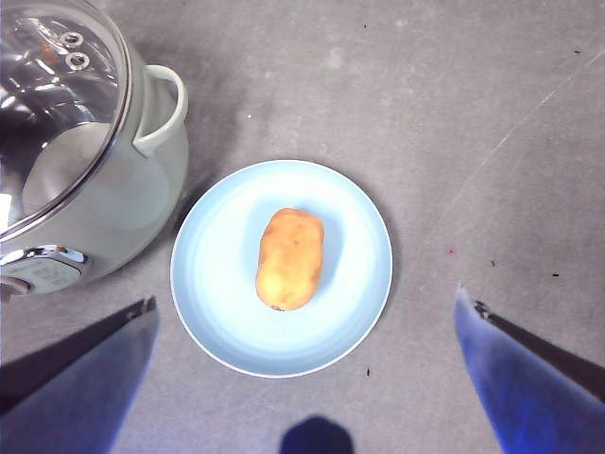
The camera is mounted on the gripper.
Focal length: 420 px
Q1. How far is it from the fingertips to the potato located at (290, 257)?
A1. Around 21.5 centimetres

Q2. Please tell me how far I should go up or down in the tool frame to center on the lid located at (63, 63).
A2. Up 6.9 centimetres

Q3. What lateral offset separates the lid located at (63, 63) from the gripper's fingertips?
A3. Left 23.2 centimetres

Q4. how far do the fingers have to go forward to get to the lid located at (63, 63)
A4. Around 31.7 centimetres

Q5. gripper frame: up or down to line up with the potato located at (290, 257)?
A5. Down

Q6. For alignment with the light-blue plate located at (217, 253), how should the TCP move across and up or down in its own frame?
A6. Left 8.8 centimetres, then down 10.0 centimetres

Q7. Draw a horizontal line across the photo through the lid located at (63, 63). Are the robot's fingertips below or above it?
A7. Below

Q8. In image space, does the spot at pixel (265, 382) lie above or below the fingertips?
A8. Below

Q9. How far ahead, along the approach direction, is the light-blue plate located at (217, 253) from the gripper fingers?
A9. Around 25.6 centimetres

